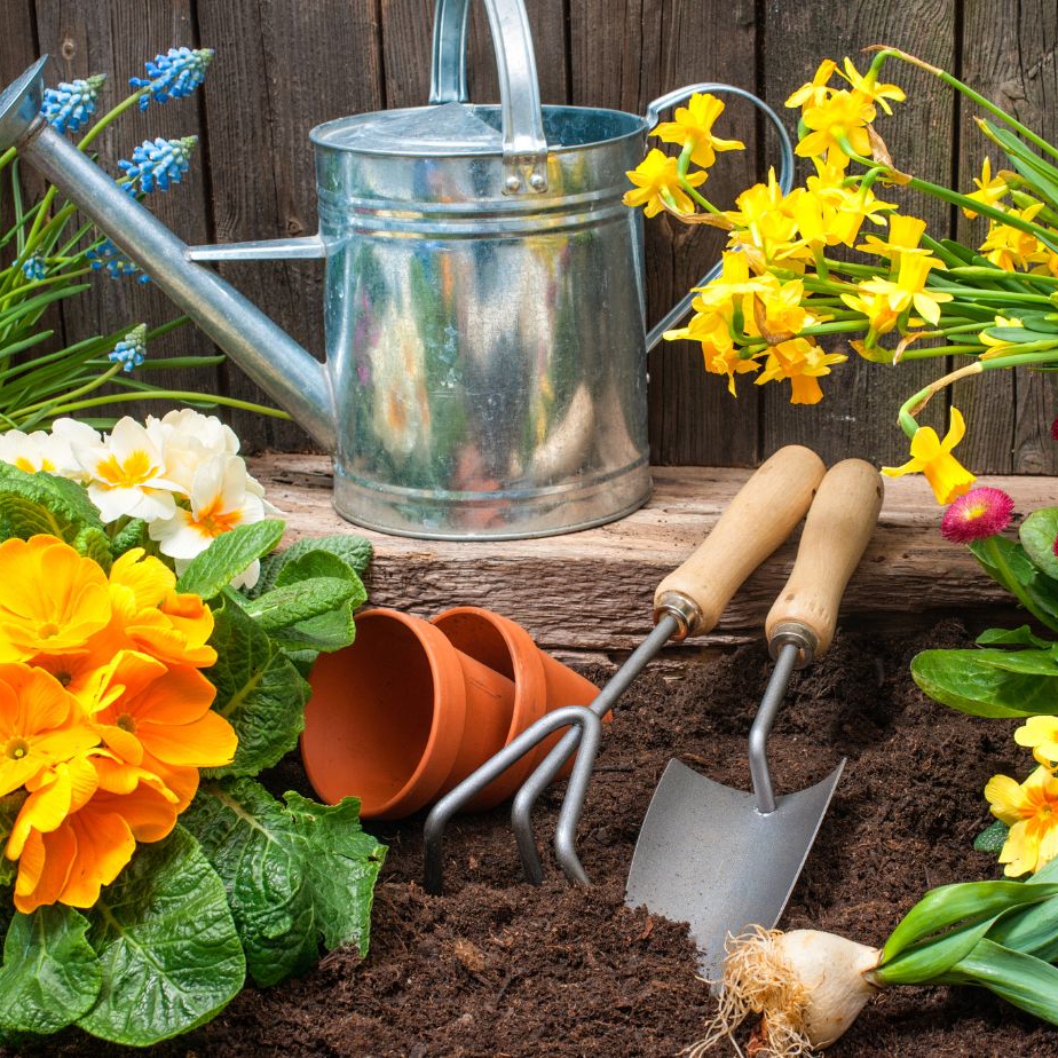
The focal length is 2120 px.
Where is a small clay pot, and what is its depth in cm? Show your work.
Pixel: (401, 717)
Edges: (307, 771), (487, 665)
Span in pixels = sqrt((487 - 307)**2 + (771 - 665)**2) = 209 px
Real span ~ 11.1 cm
Depth = focal length * real span / span in pixels = 2120 * 11.1 / 209 = 112.6 cm
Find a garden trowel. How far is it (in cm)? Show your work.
Pixel: (757, 827)
Edges: (704, 966), (862, 459)
Span in pixels = sqrt((862 - 704)**2 + (966 - 459)**2) = 531 px
Real span ~ 26.2 cm
Depth = focal length * real span / span in pixels = 2120 * 26.2 / 531 = 104.6 cm
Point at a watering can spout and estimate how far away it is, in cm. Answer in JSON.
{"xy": [162, 254], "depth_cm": 119.5}
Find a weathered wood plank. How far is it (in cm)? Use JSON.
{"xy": [674, 530], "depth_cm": 124.2}
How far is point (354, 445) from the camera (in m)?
1.24
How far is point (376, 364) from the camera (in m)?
1.21
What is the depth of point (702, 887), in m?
1.02
